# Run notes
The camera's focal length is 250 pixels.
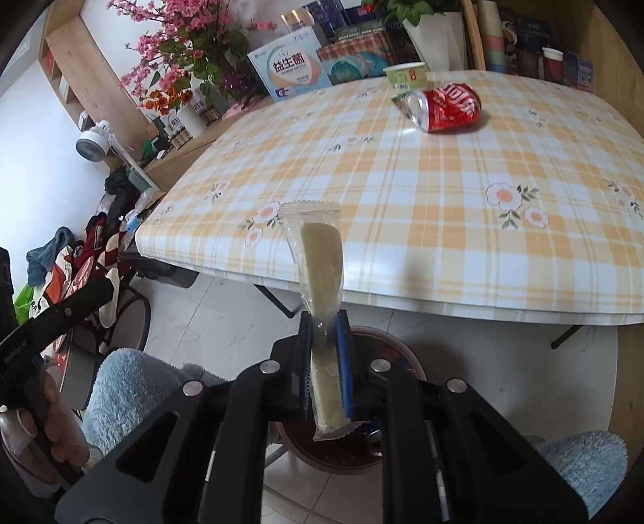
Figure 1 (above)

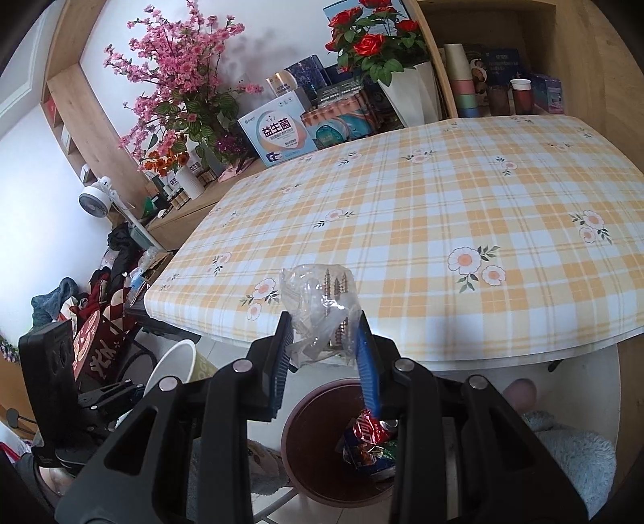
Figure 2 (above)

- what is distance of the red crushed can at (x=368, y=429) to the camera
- The depth is 18.7 inches.
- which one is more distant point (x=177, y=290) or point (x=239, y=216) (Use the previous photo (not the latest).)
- Point (x=177, y=290) is further away.
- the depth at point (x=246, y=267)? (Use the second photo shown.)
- The depth is 16.3 inches.
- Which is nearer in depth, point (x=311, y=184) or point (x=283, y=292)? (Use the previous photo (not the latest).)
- Point (x=311, y=184) is in front.
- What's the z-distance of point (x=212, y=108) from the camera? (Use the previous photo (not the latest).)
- I'd estimate 43.0 inches.
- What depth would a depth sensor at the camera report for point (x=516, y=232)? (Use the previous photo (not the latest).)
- It's 6.4 inches away.
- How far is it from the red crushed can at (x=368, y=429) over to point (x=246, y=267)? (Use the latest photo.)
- ~18.1 inches
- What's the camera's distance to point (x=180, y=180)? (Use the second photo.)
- Close to 46.0 inches.
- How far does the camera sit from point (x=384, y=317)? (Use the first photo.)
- Depth: 26.7 inches.
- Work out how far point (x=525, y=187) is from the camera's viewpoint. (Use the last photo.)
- That's 10.3 inches.
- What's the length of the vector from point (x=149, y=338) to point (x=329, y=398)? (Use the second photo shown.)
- Somewhere around 58.8 inches.
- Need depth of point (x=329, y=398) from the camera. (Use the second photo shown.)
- It's roughly 17.9 inches from the lens.
